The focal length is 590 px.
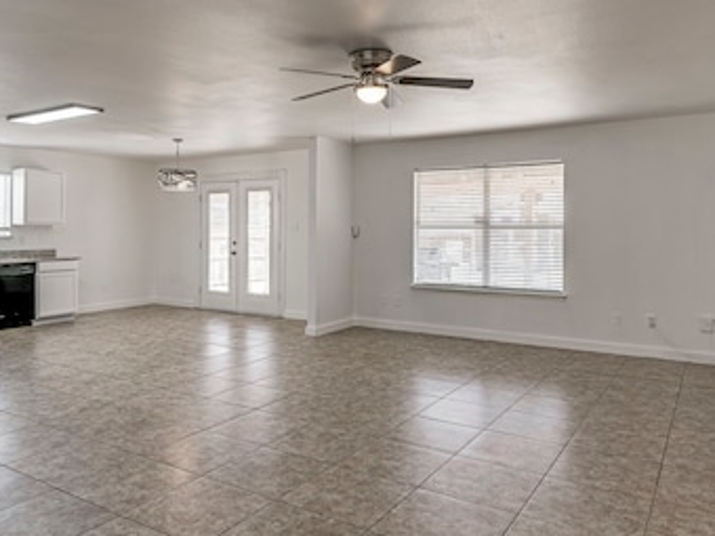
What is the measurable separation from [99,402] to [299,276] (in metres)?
4.31

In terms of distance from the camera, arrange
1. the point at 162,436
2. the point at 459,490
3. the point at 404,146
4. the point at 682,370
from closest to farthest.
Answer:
1. the point at 459,490
2. the point at 162,436
3. the point at 682,370
4. the point at 404,146

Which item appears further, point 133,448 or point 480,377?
point 480,377

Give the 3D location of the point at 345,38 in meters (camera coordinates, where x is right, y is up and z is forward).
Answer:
(-0.07, 1.32, 3.30)

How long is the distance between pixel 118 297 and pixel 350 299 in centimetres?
408

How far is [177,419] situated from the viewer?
4.24 meters

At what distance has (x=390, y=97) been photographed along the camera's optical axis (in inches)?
151

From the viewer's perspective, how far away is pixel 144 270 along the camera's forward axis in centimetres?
992

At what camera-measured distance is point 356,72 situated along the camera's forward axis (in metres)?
3.84

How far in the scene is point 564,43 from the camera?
11.4 feet

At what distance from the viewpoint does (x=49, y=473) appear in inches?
130

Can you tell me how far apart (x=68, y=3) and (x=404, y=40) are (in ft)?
5.91

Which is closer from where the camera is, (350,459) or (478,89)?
(350,459)

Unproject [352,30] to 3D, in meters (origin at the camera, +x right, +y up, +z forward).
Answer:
(-0.03, 1.31, 3.17)

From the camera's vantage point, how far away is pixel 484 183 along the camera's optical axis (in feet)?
22.9

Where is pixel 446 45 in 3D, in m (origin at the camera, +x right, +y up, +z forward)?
(0.53, 1.35, 3.49)

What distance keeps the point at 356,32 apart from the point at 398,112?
2.36 metres

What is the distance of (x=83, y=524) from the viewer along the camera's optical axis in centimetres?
275

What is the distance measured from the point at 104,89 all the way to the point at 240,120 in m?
1.59

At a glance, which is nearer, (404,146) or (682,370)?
(682,370)

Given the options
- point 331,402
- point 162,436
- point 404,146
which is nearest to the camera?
point 162,436

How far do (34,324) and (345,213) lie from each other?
14.6 ft

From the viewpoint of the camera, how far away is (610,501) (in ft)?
10.1
